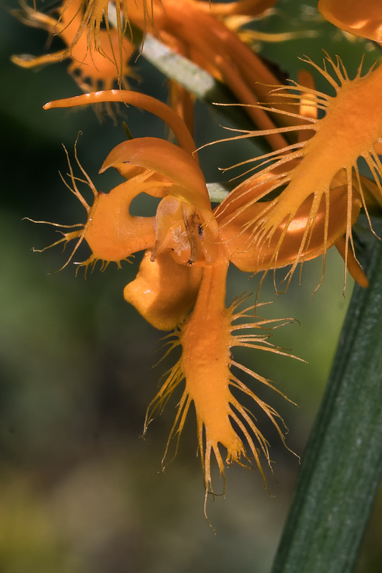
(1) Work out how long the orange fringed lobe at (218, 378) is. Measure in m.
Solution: 0.014 m
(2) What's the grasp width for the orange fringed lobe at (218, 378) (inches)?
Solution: 0.3 in
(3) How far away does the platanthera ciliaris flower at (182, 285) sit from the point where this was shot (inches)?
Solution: 2.6 in
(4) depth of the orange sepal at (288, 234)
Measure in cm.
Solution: 6.1 cm
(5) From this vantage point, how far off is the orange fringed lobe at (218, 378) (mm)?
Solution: 64 mm
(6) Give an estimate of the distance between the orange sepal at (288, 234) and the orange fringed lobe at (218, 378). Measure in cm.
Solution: 1.0 cm
